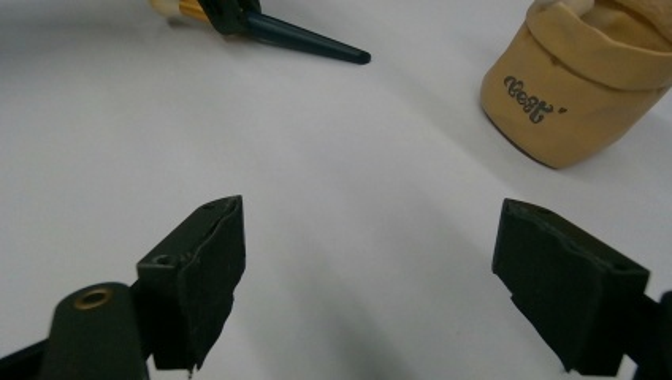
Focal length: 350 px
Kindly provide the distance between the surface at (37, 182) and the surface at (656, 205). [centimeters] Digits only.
34.6
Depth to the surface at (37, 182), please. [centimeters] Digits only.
19.2
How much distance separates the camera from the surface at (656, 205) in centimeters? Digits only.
19.0
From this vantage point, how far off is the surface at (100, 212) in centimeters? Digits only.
18.1
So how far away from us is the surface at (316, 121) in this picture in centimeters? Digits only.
21.8
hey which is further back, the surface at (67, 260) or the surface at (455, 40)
surface at (455, 40)
